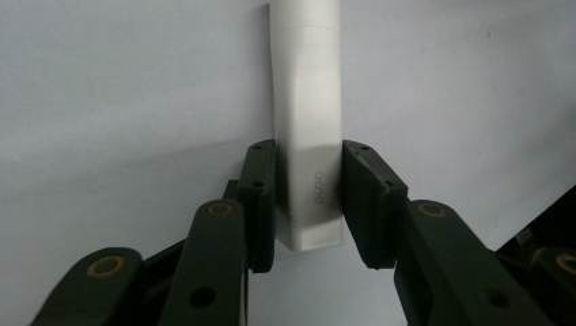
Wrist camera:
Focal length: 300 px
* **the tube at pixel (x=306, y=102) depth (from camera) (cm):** 8.7
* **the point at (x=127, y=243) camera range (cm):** 9.1
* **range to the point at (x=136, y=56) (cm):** 9.1
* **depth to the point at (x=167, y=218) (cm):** 9.6
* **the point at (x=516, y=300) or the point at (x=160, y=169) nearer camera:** point at (x=516, y=300)
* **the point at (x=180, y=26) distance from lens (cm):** 9.7
